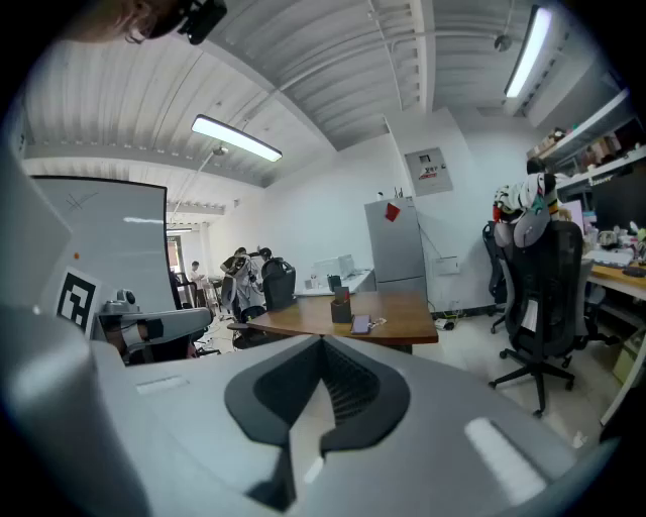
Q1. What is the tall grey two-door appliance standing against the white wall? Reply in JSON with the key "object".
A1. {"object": "refrigerator"}

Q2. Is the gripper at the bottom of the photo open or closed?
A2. The gripper looks closed, with its dark fingers meeting at the tip.

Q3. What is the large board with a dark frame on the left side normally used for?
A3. It is normally used for writing and drawing on with markers.

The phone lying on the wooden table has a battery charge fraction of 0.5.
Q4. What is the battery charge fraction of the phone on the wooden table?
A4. The phone's battery charge fraction is 0.5.

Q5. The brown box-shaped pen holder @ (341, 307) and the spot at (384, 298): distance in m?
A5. Around 0.37 metres.

